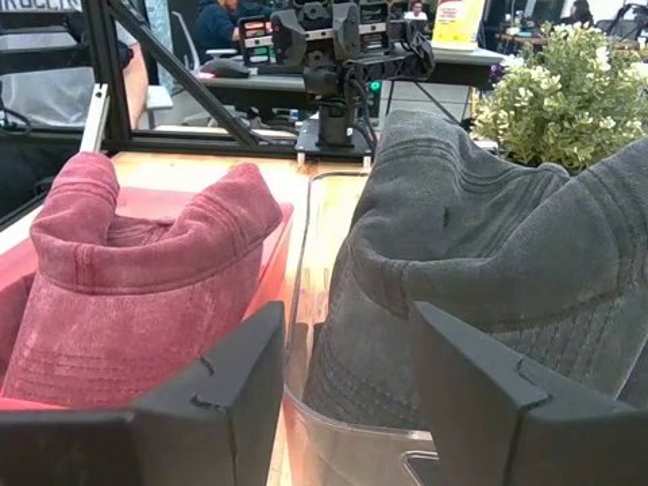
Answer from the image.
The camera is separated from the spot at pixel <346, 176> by 0.67 m.
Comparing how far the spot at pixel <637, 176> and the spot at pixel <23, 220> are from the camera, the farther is the spot at pixel <23, 220>.
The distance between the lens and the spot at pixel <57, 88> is 0.80 m.
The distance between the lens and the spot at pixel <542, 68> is 0.44 m.
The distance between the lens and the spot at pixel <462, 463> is 0.08 m.
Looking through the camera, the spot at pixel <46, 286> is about 0.23 m away.
